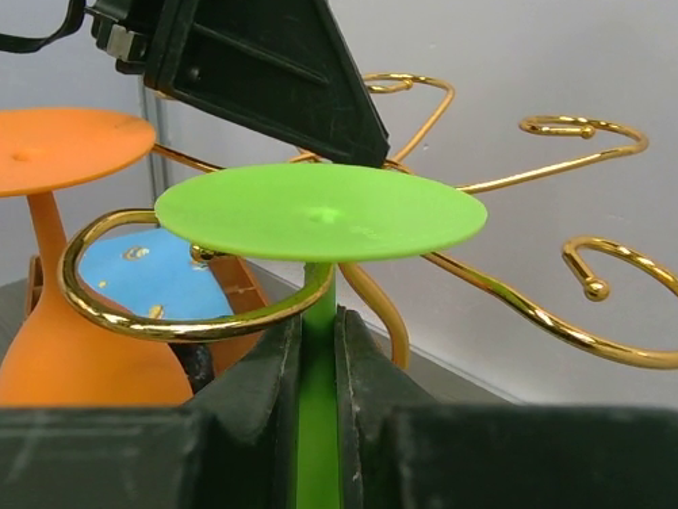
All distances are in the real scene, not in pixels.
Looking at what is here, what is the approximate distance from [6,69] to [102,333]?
65.0 cm

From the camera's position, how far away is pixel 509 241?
1.768 ft

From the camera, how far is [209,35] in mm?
169

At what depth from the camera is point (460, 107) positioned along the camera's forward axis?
1.731 ft

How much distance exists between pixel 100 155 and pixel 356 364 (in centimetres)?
10.4

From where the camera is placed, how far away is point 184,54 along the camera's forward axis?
17.0cm

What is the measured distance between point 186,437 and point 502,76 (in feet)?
1.689

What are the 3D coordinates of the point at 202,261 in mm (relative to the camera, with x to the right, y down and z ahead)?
(-160, 9, 618)

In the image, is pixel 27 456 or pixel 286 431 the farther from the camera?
pixel 286 431

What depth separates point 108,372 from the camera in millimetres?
190

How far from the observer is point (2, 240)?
2.416 ft

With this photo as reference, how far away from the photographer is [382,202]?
0.129m

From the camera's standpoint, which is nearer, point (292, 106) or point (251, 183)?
point (251, 183)

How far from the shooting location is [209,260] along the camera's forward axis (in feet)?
2.264

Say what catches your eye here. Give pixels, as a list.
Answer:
- orange plastic wine glass (29, 149)
- lime-green plastic wine glass (320, 210)
- wine glass rack (157, 325)

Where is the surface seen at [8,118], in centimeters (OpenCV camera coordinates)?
(-11.3, -4.7, 17.8)

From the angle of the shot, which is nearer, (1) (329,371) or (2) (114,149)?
(1) (329,371)

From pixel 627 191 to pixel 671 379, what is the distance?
177 millimetres
